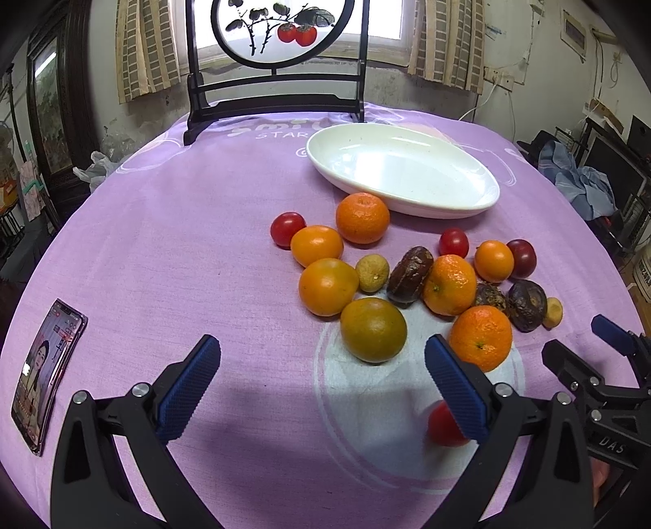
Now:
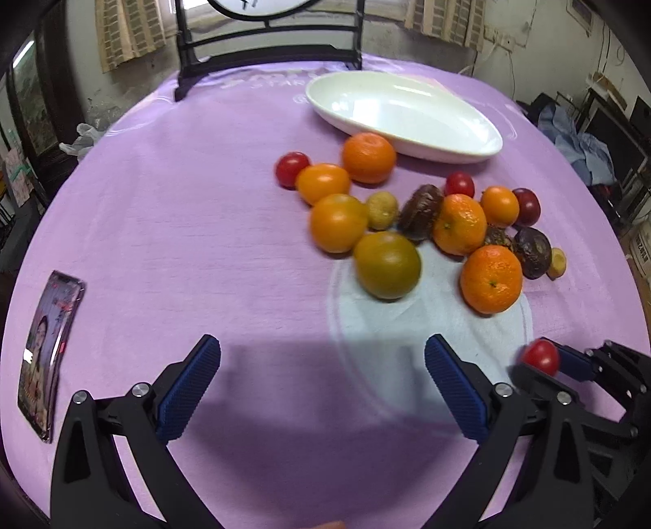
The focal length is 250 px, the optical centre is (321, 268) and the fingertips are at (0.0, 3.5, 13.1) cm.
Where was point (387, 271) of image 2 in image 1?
[371, 338]
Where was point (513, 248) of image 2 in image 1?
[506, 304]
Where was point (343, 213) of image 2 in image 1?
[331, 279]
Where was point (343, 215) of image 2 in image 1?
[331, 280]
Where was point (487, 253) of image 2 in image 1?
[475, 315]
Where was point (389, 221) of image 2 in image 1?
[379, 284]
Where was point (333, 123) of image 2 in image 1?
[331, 180]
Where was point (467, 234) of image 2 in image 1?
[455, 297]
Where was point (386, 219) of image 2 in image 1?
[375, 282]
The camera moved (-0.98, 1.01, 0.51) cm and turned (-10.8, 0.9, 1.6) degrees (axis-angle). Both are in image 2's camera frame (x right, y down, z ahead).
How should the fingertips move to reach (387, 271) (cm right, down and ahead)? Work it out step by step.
In image 1: (371, 338)
Lens distortion: small
Without the rotation = (371, 338) rotated by (10.8, -0.9, -1.6) degrees = (367, 288)
Parallax in x = 367 - 387 = -20 px
Pixels from centre = 367 - 321 = 46 px
Depth = (focal length * move right - pixels from centre * move ahead) / parallax = (250 * (-0.98) - 46 * 0.51) / (-20) = (-245 - 23.46) / (-20) = -268.46 / (-20) = 13.4 cm
Right of the camera = (x - centre x) * depth / focal length = (387 - 321) * 13.4 / 250 = 3.5 cm
Down from the camera = (y - centre y) * depth / focal length = (271 - 268) * 13.4 / 250 = 0.2 cm
Offset = (right, down, depth) - fingertips = (3.5, 0.2, 13.4) - (0.0, 3.5, 13.1) = (3.5, -3.3, 0.3) cm
Between the fingers? no
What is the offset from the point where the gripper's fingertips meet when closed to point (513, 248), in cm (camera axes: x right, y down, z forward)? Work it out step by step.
In image 1: (506, 304)
Lens distortion: too large to triangulate
Depth: about 15.3 cm
Right of the camera: about 15.0 cm
Down from the camera: about -1.6 cm
Offset = (right, down, depth) - fingertips = (15.0, -1.6, 15.3) - (0.0, 3.5, 13.1) = (15.0, -5.1, 2.2) cm
Between the fingers? no
